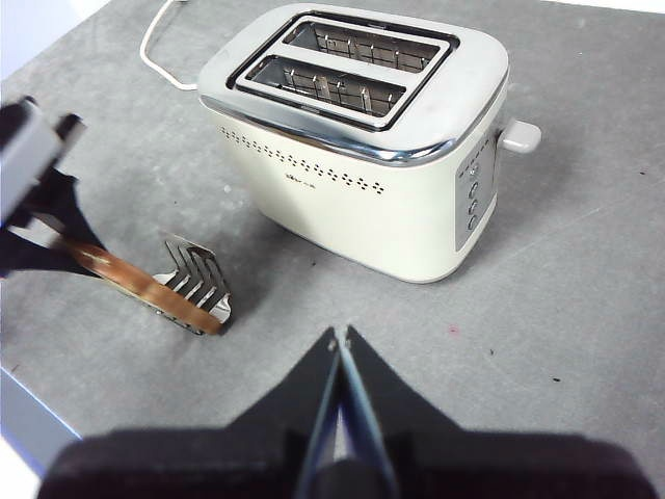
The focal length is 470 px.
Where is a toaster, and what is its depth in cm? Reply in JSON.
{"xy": [364, 155], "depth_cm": 32.6}
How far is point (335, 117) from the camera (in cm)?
34.5
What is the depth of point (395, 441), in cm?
6.9
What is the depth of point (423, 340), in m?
0.428
